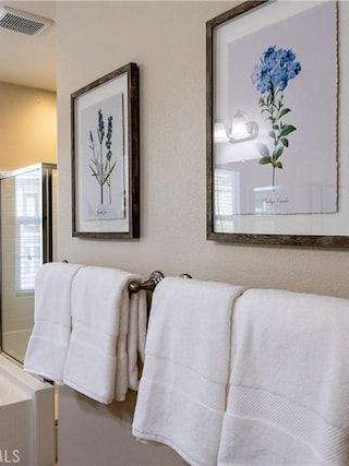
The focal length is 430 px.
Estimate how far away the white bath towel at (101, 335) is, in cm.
117.0
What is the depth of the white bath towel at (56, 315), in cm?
140.3
